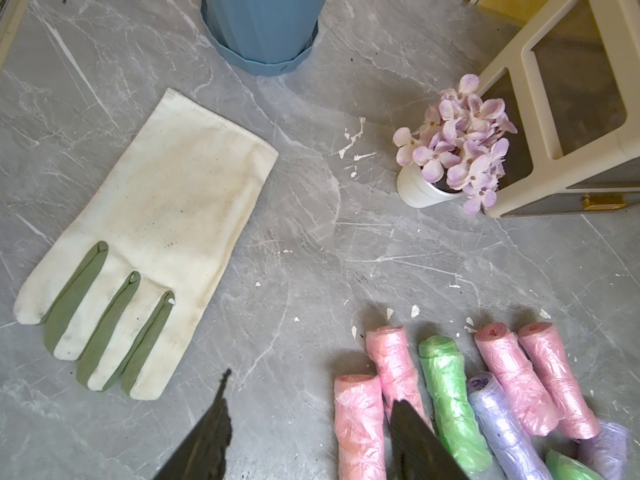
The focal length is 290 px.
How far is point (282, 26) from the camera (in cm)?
27.0
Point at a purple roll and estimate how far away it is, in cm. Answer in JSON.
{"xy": [527, 475], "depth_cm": 26.8}
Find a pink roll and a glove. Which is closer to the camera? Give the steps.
Pink roll: pixel (539, 338), depth ≈ 29.7 cm
Glove: pixel (118, 289), depth ≈ 25.1 cm
Comparison: 25.1 < 29.7
Closer to the camera: glove
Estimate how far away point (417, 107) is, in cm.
36.8
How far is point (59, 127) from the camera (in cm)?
28.0
